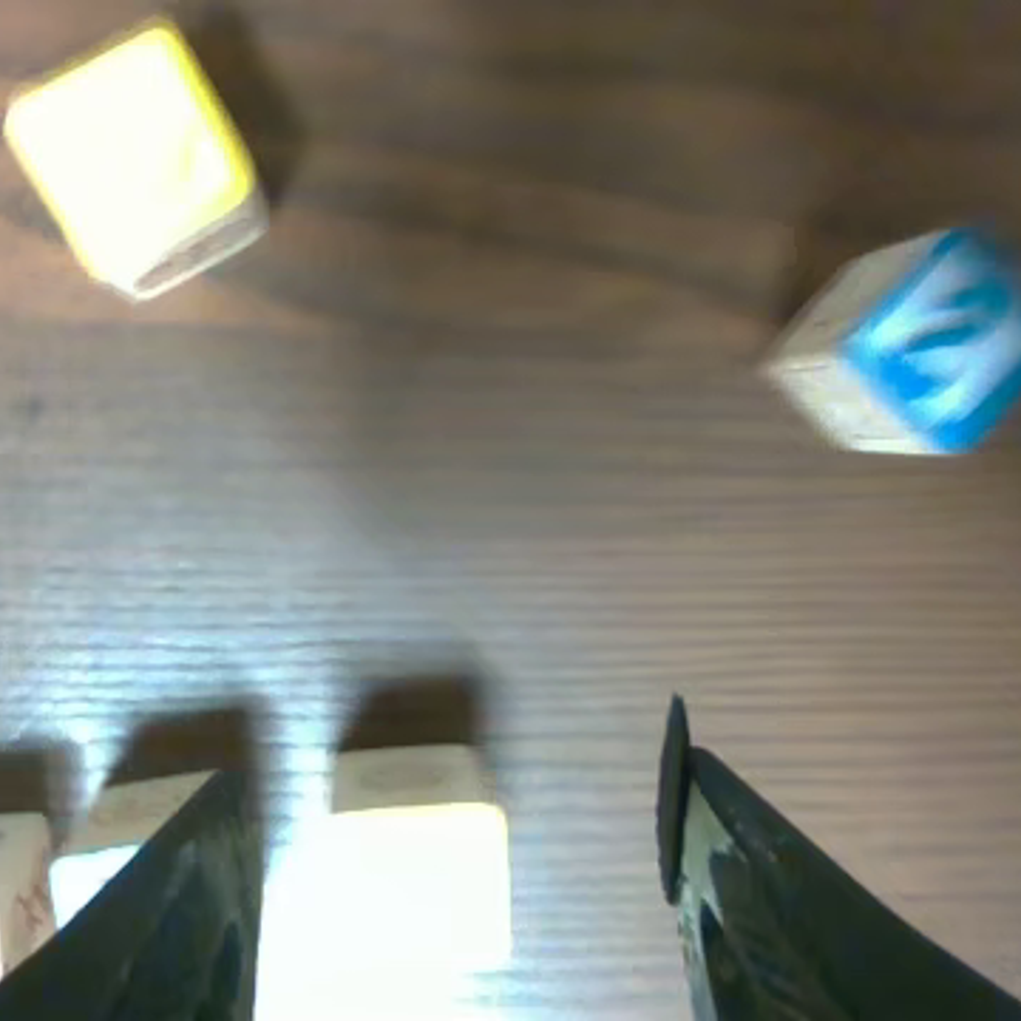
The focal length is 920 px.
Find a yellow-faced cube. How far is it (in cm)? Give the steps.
Location: (120, 131)
Edge pixels: (54, 212), (225, 117)
Size in pixels = √((225 − 54)² + (212 − 117)²) = 196 px
True size ≈ 3.1 cm
Distance from the camera = focal length × true size ÷ size in pixels = 920 × 3.1 ÷ 196 = 14.6 cm
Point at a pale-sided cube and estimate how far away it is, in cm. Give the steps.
Location: (925, 338)
Edge pixels: (829, 438), (1006, 261)
Size in pixels = √((1006 − 829)² + (438 − 261)²) = 250 px
True size ≈ 4.4 cm
Distance from the camera = focal length × true size ÷ size in pixels = 920 × 4.4 ÷ 250 = 16.2 cm
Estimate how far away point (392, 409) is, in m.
0.182
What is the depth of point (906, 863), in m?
0.202
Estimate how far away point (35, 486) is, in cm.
17.7
